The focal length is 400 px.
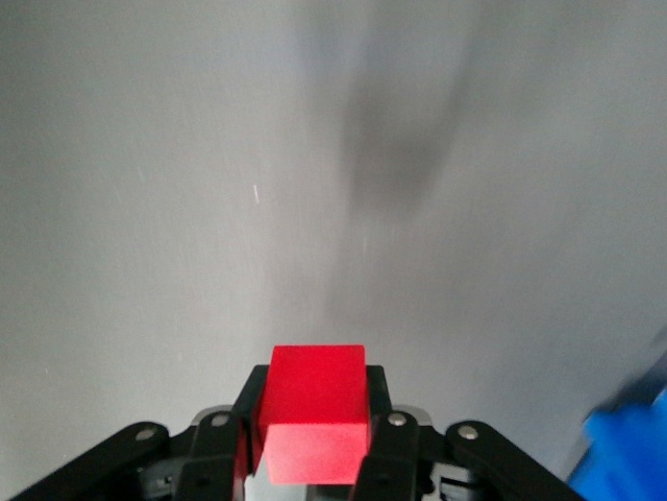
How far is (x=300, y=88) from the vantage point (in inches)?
7.63

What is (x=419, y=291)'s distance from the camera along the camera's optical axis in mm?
255

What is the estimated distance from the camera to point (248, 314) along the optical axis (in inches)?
10.45

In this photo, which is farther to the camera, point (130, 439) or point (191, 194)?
point (191, 194)

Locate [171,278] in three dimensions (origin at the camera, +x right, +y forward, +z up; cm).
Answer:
(-10.3, 25.1, -1.6)

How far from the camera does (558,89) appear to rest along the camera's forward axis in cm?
19.3

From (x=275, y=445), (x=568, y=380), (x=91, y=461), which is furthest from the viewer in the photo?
(x=568, y=380)

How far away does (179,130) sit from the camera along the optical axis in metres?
0.204

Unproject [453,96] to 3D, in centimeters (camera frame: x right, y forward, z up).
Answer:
(5.7, 19.5, 7.6)

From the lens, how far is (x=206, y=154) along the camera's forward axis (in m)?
0.210

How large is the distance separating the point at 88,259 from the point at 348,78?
0.187 metres

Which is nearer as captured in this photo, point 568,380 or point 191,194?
point 191,194

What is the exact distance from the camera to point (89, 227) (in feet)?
0.763

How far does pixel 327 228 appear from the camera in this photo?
232mm

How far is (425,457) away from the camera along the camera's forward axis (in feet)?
0.348

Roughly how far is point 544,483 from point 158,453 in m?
0.096

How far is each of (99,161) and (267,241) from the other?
98 mm

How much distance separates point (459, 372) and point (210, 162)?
0.220 metres

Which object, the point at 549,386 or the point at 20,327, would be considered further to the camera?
the point at 549,386

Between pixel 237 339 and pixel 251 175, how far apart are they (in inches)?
4.72

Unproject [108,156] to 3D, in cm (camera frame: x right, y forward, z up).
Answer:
(-12.0, 21.1, 5.1)

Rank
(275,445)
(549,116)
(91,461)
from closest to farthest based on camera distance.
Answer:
1. (91,461)
2. (275,445)
3. (549,116)

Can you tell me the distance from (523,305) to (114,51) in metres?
0.268
